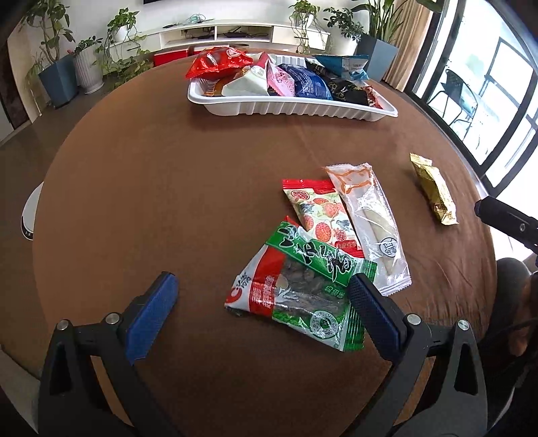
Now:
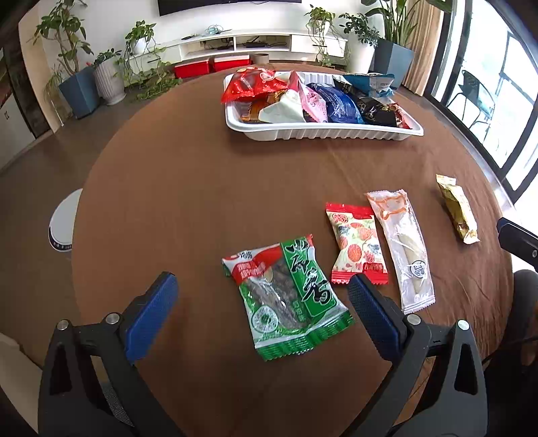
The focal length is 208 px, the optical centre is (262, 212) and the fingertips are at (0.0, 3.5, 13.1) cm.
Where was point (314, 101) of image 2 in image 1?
[282, 78]
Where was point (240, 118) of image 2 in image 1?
[204, 94]
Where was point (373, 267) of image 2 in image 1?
[345, 245]
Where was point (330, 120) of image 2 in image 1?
[297, 96]
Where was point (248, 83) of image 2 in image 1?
[214, 59]
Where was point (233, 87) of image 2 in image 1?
[199, 64]
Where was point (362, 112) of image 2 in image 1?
[333, 92]
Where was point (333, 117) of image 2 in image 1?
[300, 94]
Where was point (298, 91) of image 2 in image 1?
[265, 68]
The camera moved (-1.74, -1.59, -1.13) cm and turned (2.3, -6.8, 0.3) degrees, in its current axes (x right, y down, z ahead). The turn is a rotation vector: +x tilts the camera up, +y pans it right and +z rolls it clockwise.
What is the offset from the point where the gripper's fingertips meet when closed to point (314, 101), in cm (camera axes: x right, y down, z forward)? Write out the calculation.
In image 1: (282, 78)
Lens distortion: too large to triangulate
Depth by eye ≈ 25.6 cm
Right of the camera ≈ 7.3 cm
Down from the camera ≈ -15.8 cm
From the fingertips = (right, down, depth) − fingertips = (7.3, -15.8, 25.6) − (0.0, 3.5, 13.1) = (7.3, -19.3, 12.5) cm
Between the fingers? no
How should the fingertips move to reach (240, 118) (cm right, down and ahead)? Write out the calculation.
In image 1: (204, 94)
Lens distortion: too large to triangulate
Depth by eye ≈ 24.1 cm
Right of the camera ≈ -2.8 cm
Down from the camera ≈ -11.8 cm
From the fingertips = (right, down, depth) − fingertips = (-2.8, -11.8, 24.1) − (0.0, 3.5, 13.1) = (-2.8, -15.3, 11.0) cm
Between the fingers? no
